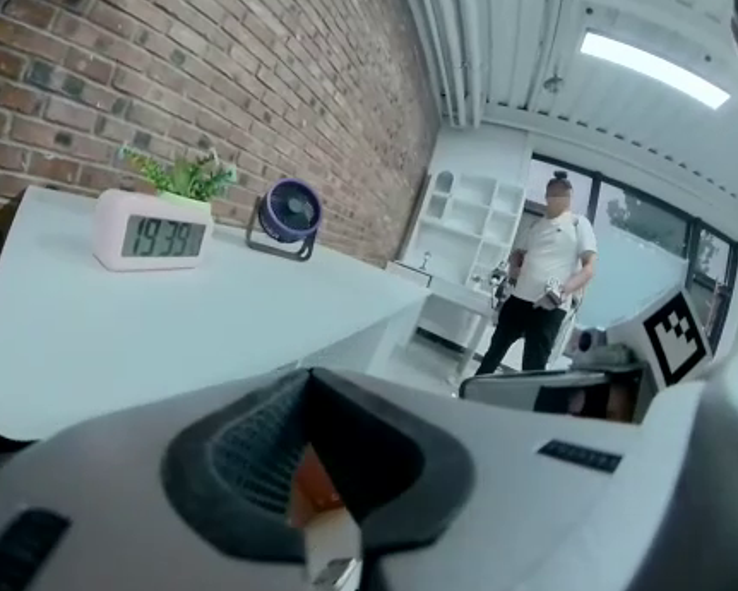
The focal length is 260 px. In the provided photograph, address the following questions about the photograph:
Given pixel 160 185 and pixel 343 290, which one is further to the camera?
pixel 343 290

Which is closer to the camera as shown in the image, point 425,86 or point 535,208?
point 425,86

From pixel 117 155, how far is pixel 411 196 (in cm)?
260.6

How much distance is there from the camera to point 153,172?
286 mm

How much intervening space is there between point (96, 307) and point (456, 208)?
298.4cm

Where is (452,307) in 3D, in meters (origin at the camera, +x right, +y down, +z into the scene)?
(0.929, 0.143, 2.939)

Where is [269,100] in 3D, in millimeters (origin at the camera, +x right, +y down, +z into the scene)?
(-302, -641, 651)

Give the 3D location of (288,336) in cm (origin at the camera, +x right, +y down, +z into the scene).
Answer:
(-7.7, 4.2, 24.4)

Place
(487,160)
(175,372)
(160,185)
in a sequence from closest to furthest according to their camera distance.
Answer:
(175,372) < (160,185) < (487,160)

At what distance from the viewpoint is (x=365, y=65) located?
1.02m

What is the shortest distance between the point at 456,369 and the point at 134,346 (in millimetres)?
2747

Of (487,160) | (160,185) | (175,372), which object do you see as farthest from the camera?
(487,160)

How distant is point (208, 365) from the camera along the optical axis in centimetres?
14.9

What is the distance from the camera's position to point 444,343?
10.036ft

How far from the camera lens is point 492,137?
8.726 feet

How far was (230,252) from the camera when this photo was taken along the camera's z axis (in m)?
0.43

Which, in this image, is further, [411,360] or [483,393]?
[411,360]

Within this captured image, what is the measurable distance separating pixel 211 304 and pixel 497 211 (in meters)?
2.87

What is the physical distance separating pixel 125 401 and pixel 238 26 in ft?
2.94

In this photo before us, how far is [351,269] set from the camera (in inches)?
33.85

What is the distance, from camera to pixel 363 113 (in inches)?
47.10

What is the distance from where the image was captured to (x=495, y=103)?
8.223 ft

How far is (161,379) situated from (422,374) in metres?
2.21
